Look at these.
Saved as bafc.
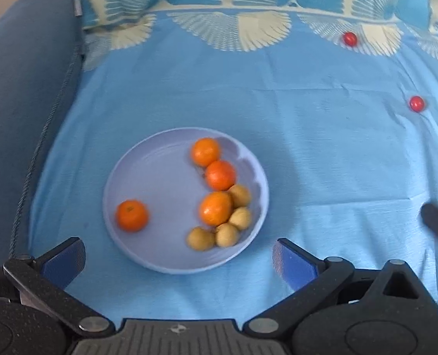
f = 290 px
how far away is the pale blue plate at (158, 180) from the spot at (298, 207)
7.1 inches
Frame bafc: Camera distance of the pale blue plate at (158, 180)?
14.2 inches
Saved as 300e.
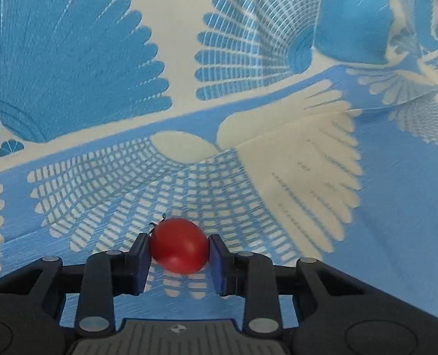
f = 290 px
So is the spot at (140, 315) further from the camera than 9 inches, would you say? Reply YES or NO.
NO
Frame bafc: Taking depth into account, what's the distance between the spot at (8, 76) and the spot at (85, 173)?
7.4 inches
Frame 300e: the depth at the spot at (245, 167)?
7.5 inches
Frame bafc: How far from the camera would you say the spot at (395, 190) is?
13.9 inches
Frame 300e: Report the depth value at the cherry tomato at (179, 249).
5.4 inches
